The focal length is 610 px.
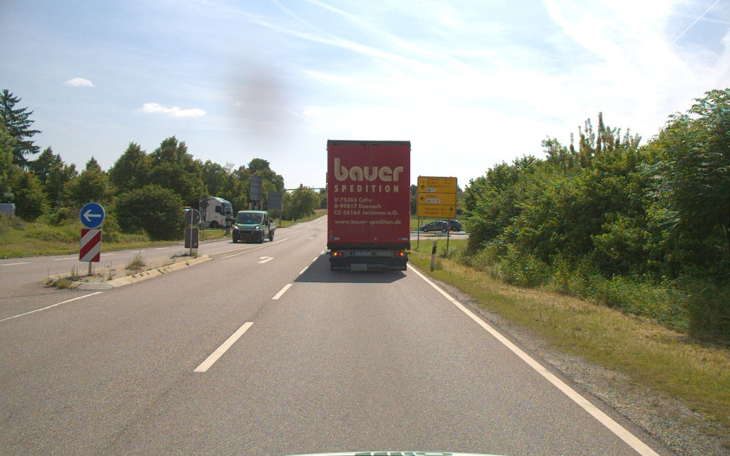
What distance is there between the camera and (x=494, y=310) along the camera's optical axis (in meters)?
11.1

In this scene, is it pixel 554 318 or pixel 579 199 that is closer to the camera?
pixel 554 318

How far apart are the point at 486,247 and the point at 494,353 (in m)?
19.6

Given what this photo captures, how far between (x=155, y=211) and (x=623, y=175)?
42514mm

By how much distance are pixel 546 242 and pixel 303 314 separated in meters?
10.8

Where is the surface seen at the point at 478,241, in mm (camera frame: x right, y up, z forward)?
(5069, -759, 28978)

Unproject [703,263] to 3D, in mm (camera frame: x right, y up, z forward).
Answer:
(6088, -685, 11220)

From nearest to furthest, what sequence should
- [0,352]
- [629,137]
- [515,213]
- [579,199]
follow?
[0,352] < [579,199] < [515,213] < [629,137]

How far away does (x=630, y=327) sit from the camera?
9932 mm

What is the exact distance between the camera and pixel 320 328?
356 inches

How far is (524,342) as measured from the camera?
8.12 metres

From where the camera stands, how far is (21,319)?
9506 millimetres

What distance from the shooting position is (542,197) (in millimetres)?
20905

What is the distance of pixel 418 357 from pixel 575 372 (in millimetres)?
1724

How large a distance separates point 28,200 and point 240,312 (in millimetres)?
67196

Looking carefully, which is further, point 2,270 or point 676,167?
point 2,270

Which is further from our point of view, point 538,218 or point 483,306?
point 538,218

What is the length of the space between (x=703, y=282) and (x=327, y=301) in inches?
266

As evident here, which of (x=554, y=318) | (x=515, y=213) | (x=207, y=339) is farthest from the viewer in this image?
(x=515, y=213)

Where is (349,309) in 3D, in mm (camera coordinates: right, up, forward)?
(-375, -1446, 10901)

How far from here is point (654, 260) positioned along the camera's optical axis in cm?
1235

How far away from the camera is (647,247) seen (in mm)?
12867

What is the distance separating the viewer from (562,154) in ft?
95.0
